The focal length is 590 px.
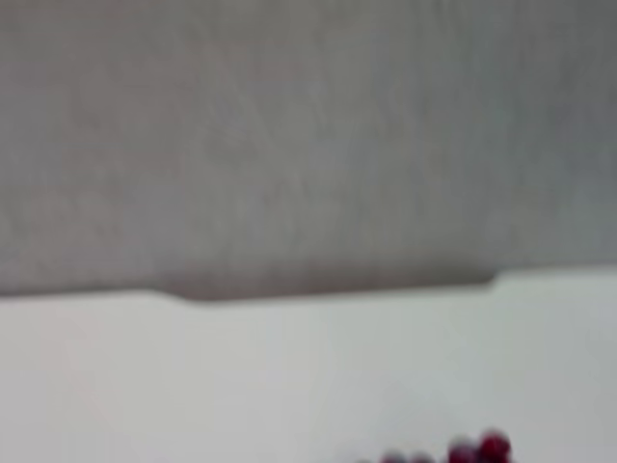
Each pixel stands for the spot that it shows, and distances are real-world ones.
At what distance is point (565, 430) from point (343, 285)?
236mm

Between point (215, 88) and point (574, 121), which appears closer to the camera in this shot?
point (215, 88)

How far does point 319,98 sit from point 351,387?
23.8 centimetres

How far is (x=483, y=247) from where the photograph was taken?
25.50 inches

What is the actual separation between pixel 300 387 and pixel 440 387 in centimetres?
12.4

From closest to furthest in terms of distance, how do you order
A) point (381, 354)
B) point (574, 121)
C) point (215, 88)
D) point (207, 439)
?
point (207, 439) → point (215, 88) → point (381, 354) → point (574, 121)

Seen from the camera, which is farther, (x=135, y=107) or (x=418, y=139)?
(x=418, y=139)

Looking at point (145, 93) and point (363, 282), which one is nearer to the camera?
point (145, 93)

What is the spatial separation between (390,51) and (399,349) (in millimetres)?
261

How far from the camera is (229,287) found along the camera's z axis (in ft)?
1.82

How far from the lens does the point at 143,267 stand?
1.672 ft

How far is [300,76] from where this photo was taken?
468mm

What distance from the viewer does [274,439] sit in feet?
1.37

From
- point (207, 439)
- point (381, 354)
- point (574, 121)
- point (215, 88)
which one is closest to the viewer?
point (207, 439)

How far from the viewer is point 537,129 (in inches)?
22.96

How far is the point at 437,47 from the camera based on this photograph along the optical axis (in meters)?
0.50

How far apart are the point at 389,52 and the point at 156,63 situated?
18.8 cm

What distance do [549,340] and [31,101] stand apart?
521 mm

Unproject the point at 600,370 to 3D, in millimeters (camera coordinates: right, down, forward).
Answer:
(290, 133, 578)

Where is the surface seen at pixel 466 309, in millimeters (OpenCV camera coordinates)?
(171, 78, 617)

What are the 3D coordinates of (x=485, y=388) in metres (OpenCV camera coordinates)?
(0.159, 0.134, 0.515)

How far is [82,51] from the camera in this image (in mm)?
405

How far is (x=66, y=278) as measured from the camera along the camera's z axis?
1.603 ft
